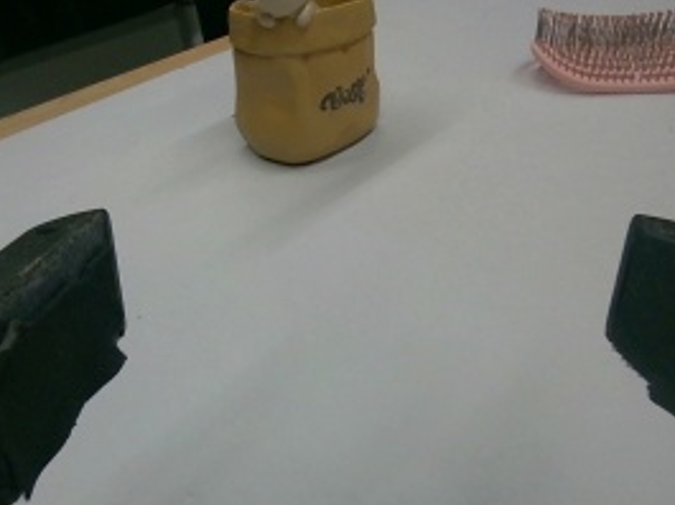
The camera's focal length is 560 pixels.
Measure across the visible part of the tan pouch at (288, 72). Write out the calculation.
Actual span: about 7.4 cm
Opposite edges: (235, 76), (372, 67)
Span in pixels = sqrt((372 - 235)^2 + (76 - 67)^2) = 137 px
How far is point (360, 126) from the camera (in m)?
0.312
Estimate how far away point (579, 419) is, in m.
0.166
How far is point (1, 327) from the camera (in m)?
0.067
